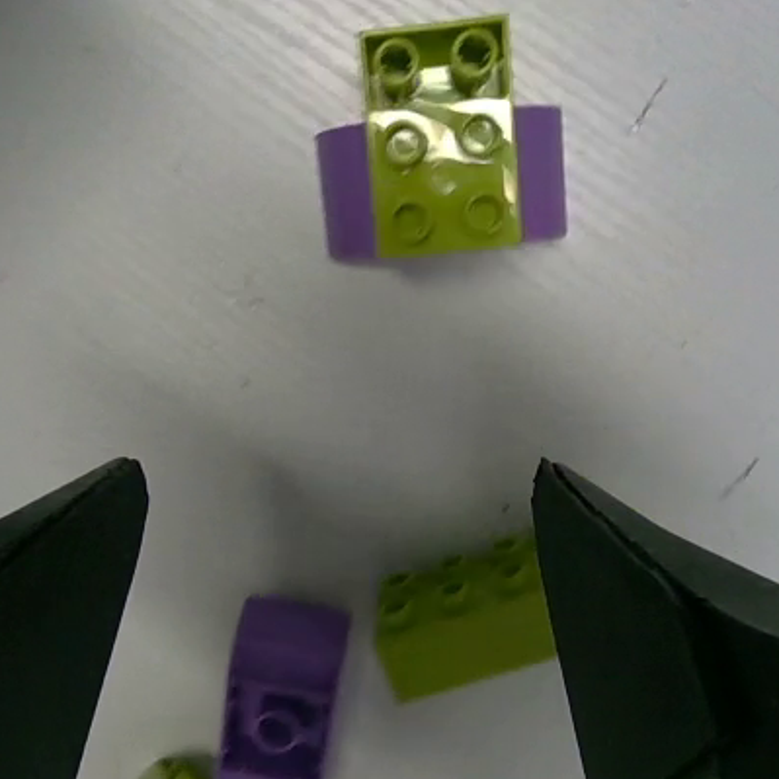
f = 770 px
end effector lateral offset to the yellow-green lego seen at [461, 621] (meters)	right: 0.030
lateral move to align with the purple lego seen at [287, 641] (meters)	left: 0.017
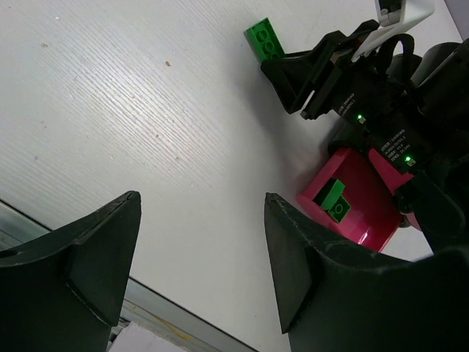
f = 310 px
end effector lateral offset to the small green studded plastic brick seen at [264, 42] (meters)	right: 0.069
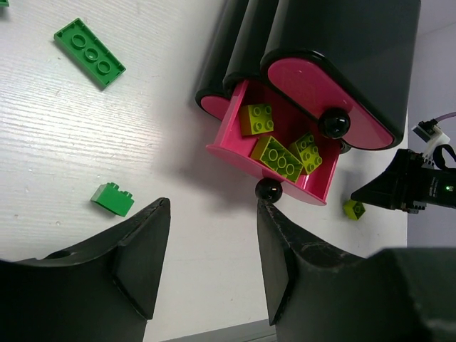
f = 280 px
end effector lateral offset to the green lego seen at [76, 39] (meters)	left: 0.144
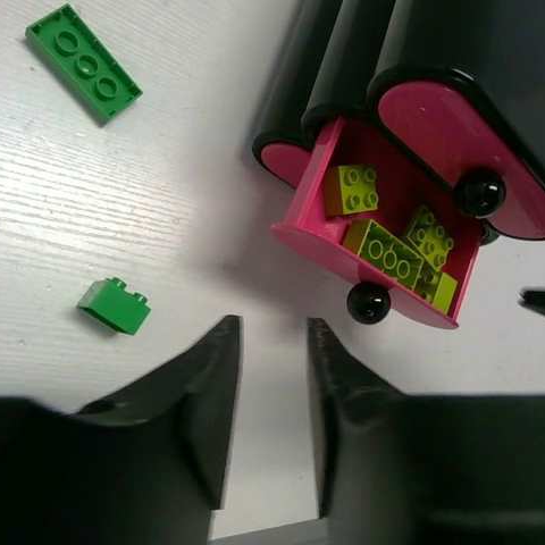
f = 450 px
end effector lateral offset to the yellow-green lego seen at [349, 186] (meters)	right: 0.044
